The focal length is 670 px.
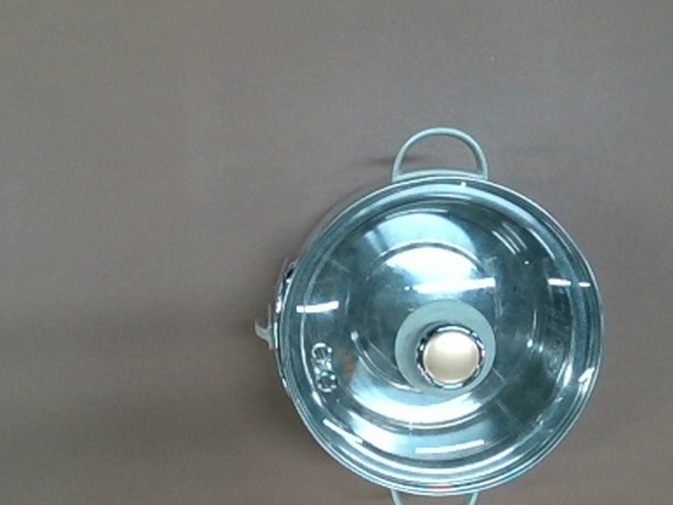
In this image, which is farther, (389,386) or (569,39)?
(569,39)

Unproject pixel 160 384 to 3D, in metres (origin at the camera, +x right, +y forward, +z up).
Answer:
(-0.169, 0.642, -0.127)

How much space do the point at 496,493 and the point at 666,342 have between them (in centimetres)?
21.9

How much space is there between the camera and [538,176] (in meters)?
0.62

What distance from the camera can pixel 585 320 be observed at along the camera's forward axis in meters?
0.52

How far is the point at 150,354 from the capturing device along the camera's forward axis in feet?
2.10

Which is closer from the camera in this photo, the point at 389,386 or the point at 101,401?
the point at 389,386

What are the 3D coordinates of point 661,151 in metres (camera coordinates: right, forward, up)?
(0.300, 0.618, 0.093)

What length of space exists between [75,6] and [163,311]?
287 mm

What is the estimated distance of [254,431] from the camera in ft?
2.11

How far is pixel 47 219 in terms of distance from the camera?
2.079ft

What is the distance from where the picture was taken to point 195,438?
0.65 meters

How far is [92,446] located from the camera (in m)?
0.65

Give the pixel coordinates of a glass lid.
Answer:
(441, 328)

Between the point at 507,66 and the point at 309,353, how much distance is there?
31.7 centimetres

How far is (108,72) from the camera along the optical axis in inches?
24.56

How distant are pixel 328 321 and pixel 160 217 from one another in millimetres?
194
